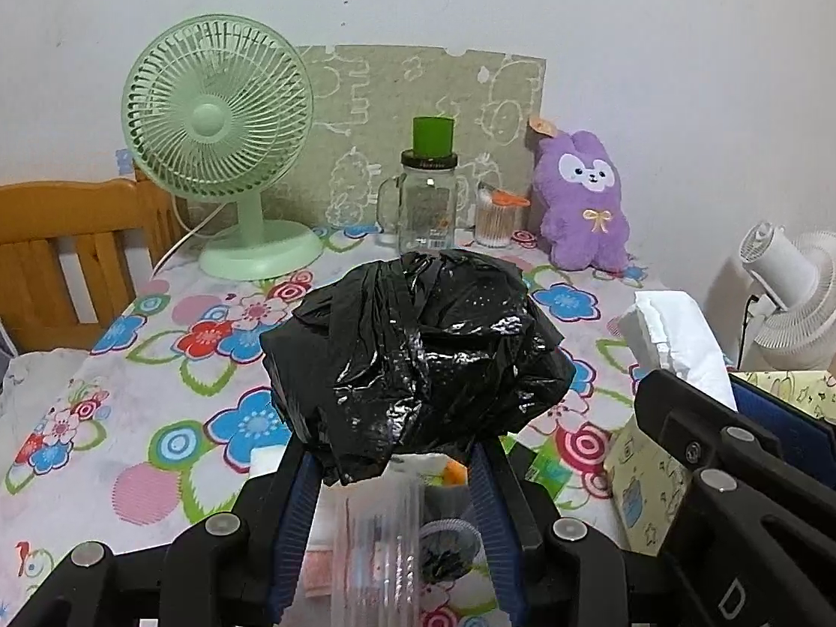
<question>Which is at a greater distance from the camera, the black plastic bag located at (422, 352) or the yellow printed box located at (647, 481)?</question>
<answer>The yellow printed box is further away.</answer>
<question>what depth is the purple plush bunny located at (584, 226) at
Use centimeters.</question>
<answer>About 57.7 centimeters.</answer>
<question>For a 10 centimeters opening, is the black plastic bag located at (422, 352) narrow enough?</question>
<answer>Yep</answer>
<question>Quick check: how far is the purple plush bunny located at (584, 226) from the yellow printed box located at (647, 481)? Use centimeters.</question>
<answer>The distance is about 42.3 centimeters.</answer>
